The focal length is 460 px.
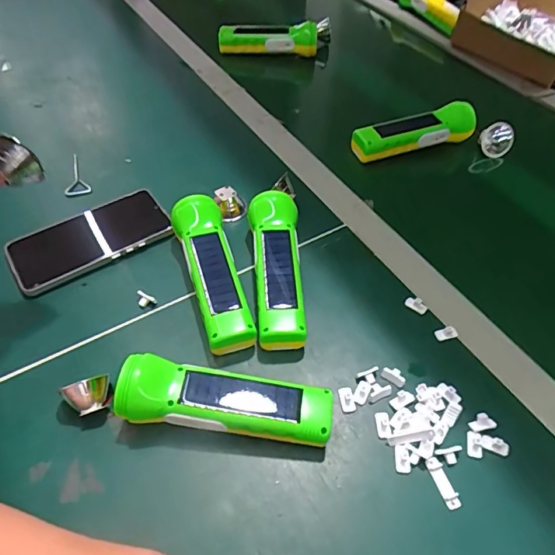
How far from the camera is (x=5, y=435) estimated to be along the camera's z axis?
358 mm

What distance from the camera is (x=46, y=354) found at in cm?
40.5

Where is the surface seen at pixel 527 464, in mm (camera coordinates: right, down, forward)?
(194, 145, 354)

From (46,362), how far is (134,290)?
0.100m

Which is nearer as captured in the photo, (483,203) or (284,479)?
(284,479)

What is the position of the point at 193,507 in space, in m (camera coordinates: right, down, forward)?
(-0.061, 0.168, 0.332)

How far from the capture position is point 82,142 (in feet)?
2.096

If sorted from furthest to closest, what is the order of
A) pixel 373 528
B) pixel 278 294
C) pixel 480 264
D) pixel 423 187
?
pixel 480 264 → pixel 423 187 → pixel 278 294 → pixel 373 528

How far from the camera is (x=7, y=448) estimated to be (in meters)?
0.352

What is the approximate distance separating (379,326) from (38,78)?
0.633 meters

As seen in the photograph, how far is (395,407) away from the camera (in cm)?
38.0

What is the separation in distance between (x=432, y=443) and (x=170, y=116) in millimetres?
633

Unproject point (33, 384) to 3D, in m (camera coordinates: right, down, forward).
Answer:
(-0.210, 0.092, 0.394)

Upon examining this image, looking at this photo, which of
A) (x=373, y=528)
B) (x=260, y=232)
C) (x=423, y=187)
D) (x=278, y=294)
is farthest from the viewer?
(x=423, y=187)

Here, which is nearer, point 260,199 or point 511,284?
point 260,199

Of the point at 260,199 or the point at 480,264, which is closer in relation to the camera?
the point at 260,199

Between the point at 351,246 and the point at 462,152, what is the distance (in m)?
0.272

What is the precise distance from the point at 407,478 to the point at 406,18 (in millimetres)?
992

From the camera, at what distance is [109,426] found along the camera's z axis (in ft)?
1.206

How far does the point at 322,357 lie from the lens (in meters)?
0.410

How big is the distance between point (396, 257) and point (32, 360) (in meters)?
0.364

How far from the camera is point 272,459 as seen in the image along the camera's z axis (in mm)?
354

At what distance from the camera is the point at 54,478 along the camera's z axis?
0.341m
